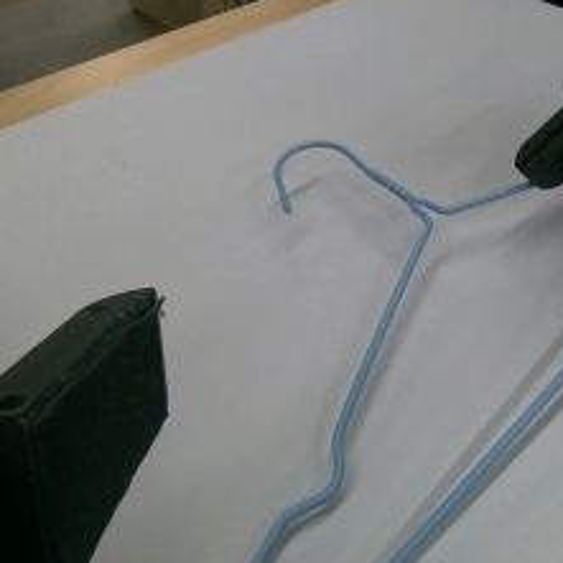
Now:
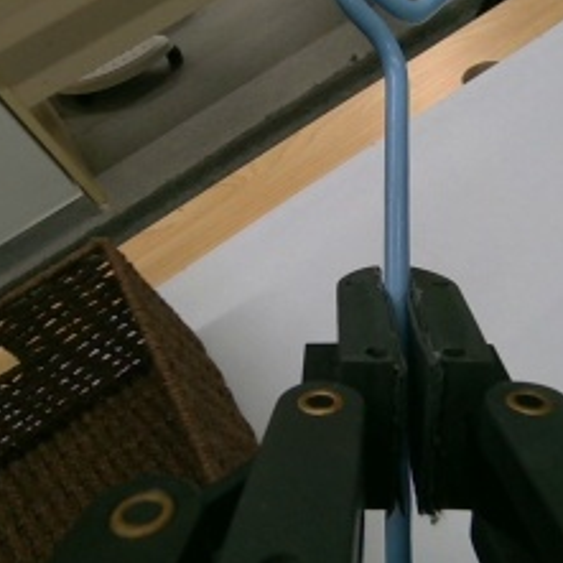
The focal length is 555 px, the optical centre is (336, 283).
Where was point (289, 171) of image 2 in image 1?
[13, 115]
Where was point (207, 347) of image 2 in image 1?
out of view
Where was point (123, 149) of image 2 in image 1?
out of view
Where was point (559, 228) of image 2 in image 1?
[309, 162]
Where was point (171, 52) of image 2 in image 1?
out of view
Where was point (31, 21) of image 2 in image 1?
out of view
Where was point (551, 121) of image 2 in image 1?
[309, 77]
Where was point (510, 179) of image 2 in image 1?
[263, 121]
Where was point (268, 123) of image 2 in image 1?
hidden
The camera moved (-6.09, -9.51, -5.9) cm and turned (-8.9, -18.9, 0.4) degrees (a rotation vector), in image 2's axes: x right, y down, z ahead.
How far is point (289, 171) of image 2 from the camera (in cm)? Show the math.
Same point in image 1: (13, 115)
Lens distortion: small
Corrected for the turn = (13, 115) rotated by (8.9, 18.9, -0.4) degrees = (213, 44)
Disparity in y = 44 - 171 = -127 px
Pixels from centre = 44 - 283 = -239 px
Depth = (focal length × move down - pixels from centre × move ahead) / disparity = (555 × (-9.51) - (-239) × (-5.9)) / (-127) = (-5278.05 - 1410.1) / (-127) = -6688.15 / (-127) = 52.7 cm
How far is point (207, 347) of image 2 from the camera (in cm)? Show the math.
Same point in image 1: out of view, so can't triangulate
Depth ≈ 41.4 cm
